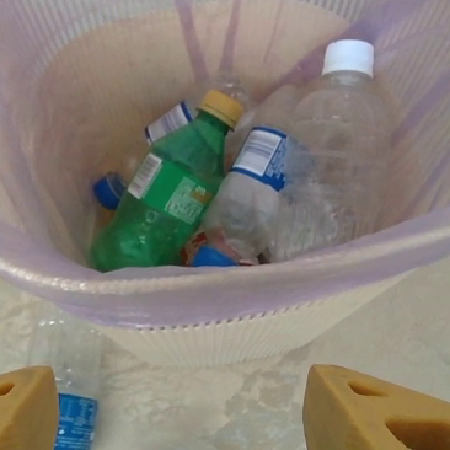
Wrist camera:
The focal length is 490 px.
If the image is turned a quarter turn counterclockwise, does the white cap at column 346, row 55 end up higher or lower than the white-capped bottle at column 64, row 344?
higher
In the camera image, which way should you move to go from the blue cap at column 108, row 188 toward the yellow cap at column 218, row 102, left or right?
right
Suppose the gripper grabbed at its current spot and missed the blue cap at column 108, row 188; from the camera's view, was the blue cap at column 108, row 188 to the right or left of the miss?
left
